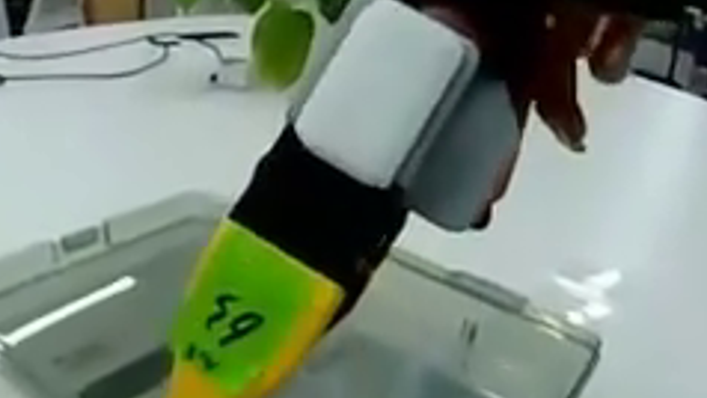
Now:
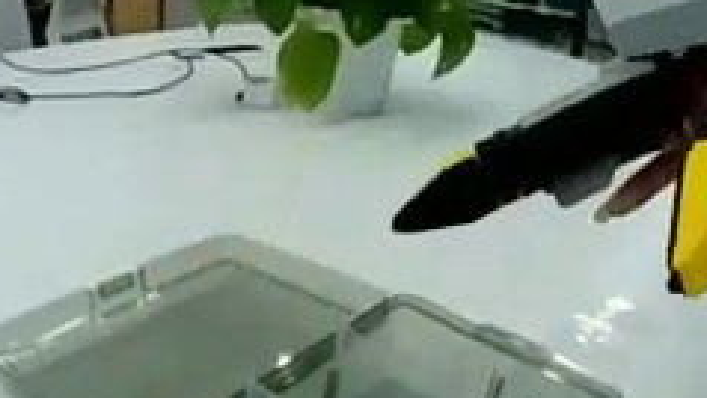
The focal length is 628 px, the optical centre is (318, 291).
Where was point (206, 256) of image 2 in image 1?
[172, 214]
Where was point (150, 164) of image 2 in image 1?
[122, 138]
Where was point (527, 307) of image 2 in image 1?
[502, 268]
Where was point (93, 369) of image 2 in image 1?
[54, 316]
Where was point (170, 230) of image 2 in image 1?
[140, 196]
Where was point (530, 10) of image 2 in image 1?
hidden
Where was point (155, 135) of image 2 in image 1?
[129, 112]
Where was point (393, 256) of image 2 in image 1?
hidden
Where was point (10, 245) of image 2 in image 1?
out of view
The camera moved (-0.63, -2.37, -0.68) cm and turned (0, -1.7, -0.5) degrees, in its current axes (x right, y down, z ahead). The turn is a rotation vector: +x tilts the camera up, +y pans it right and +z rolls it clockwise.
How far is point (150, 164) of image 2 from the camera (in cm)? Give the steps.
Same point in image 1: (122, 138)
Lens distortion: too large to triangulate
Estimated depth: about 53.3 cm
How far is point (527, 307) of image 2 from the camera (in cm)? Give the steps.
Same point in image 1: (502, 268)
Lens distortion: too large to triangulate
Estimated depth: about 38.3 cm
